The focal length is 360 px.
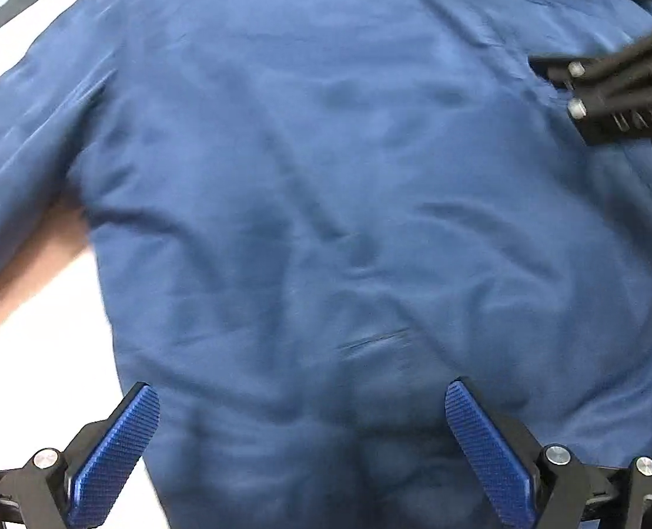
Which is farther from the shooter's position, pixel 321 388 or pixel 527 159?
pixel 527 159

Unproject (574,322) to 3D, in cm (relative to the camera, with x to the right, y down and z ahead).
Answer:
(12.9, 2.8, 15.3)

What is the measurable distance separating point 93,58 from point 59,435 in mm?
243

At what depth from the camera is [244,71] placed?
185mm

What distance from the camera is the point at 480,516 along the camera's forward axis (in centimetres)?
12.9

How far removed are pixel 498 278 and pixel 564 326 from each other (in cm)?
4.7

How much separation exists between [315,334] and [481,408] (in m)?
0.080

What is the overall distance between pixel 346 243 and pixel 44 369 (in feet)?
0.581

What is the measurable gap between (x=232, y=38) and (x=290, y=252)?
0.481ft

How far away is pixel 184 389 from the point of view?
143 millimetres

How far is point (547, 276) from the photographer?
15.9 cm

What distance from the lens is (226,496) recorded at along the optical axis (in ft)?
0.437

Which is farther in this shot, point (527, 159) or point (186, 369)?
point (527, 159)

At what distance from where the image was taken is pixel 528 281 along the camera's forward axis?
158 mm

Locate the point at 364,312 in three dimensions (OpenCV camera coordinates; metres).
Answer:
(0.017, 0.020, 0.154)

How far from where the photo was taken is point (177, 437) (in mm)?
139

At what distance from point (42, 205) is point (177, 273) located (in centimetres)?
10.9

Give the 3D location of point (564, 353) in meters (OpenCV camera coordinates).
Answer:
(0.120, 0.043, 0.149)

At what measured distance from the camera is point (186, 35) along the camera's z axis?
189mm

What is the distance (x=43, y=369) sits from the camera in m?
0.148

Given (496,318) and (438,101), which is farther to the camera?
(438,101)
